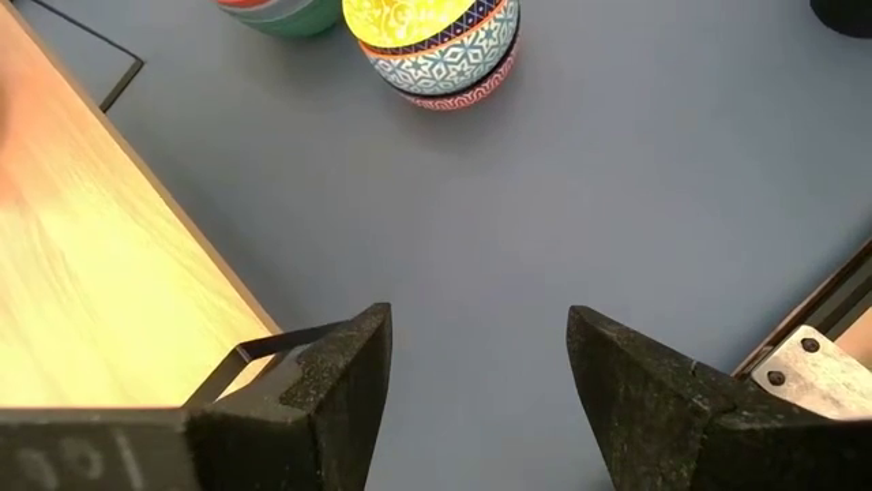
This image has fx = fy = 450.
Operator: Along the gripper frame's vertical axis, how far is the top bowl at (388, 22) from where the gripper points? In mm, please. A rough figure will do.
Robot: up by 92 mm
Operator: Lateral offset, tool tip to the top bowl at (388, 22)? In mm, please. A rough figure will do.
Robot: left by 46 mm
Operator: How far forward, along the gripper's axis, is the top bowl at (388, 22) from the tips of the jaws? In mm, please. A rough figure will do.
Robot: approx. 226 mm
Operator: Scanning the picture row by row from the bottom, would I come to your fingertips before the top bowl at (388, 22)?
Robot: yes
